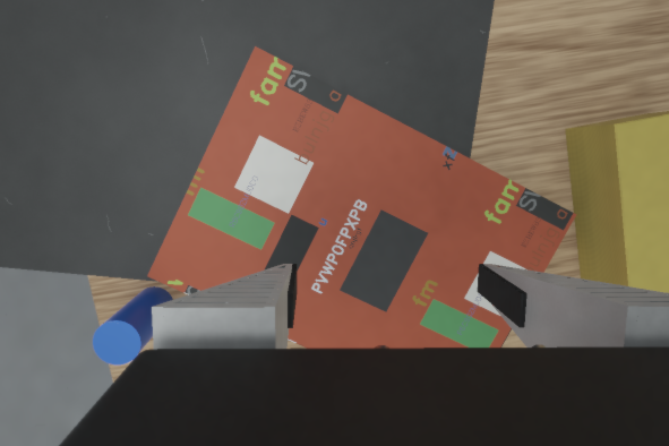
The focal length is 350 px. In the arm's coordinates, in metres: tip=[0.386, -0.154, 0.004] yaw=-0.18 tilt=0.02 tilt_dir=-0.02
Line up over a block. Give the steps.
Block: pixel (629, 200)
Going straight down, the gripper lands at: (361, 237)
Offset right in the picture: about 0.148 m
Offset up in the picture: about 0.028 m
Picture right, in the arm's axes = (cos(yaw), sin(yaw)) = (cos(-0.18), sin(-0.18)) = (0.984, -0.179)
Picture up, in the arm's axes = (-sin(yaw), cos(yaw)) = (0.179, 0.984)
Move = offset right * picture right + offset up * picture up = 0.148 * (0.984, -0.179) + 0.028 * (0.179, 0.984) = (0.151, 0.001) m
New position = tip + move = (0.386, -0.154) + (0.151, 0.001) = (0.537, -0.153) m
Distance to move = sqrt(0.151^2 + 0.001^2) = 0.151 m
Lined up to begin with (within 0.02 m)? 0.151 >= 0.02, so no
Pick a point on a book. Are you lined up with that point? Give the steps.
Book: pixel (352, 217)
Going straight down, the gripper lands at: (361, 237)
Offset right in the picture: about -0.005 m
Offset up in the picture: about 0.013 m
Picture right, in the arm's axes = (cos(yaw), sin(yaw)) = (cos(-0.18), sin(-0.18)) = (0.984, -0.179)
Picture up, in the arm's axes = (-sin(yaw), cos(yaw)) = (0.179, 0.984)
Move = offset right * picture right + offset up * picture up = -0.005 * (0.984, -0.179) + 0.013 * (0.179, 0.984) = (-0.003, 0.014) m
New position = tip + move = (0.386, -0.154) + (-0.003, 0.014) = (0.383, -0.140) m
Distance to move = sqrt((-0.003)^2 + 0.014^2) = 0.014 m
Lined up (within 0.02 m)? 0.014 < 0.02, so yes
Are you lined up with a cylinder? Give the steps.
Cylinder: pixel (129, 327)
Going straight down, the gripper lands at: (361, 237)
Offset right in the picture: about -0.127 m
Offset up in the picture: about -0.040 m
Picture right, in the arm's axes = (cos(yaw), sin(yaw)) = (cos(-0.18), sin(-0.18)) = (0.984, -0.179)
Picture up, in the arm's axes = (-sin(yaw), cos(yaw)) = (0.179, 0.984)
Move = offset right * picture right + offset up * picture up = -0.127 * (0.984, -0.179) + (-0.040) * (0.179, 0.984) = (-0.132, -0.017) m
New position = tip + move = (0.386, -0.154) + (-0.132, -0.017) = (0.254, -0.171) m
Distance to move = sqrt((-0.132)^2 + (-0.017)^2) = 0.133 m
Lined up (within 0.02 m)? 0.133 >= 0.02, so no
